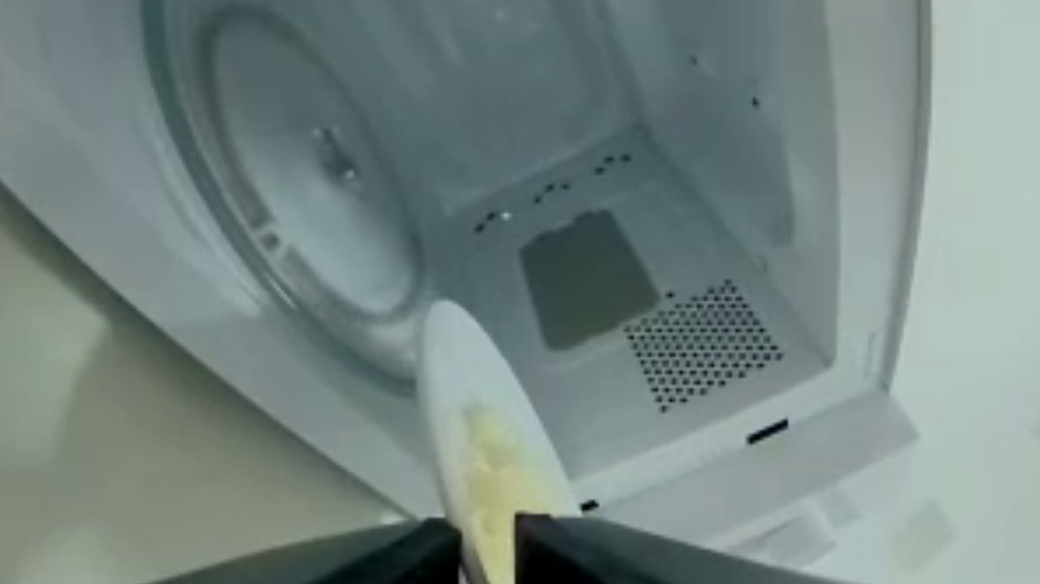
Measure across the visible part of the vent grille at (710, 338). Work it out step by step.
Real span ≈ 6.5 cm
Endpoints: (643, 368), (758, 318)
Apparent span = √((758 - 643)² + (368 - 318)²) = 125 px
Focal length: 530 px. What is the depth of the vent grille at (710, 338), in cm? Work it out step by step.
Distance from the camera = focal length × real span / apparent span = 530 × 6.5 / 125 = 27.6 cm
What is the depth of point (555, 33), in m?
0.360
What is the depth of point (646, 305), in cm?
29.0
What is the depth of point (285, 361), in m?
0.171
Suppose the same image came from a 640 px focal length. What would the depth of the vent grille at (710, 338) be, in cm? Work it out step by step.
Distance from the camera = focal length × real span / apparent span = 640 × 6.5 / 125 = 33.3 cm
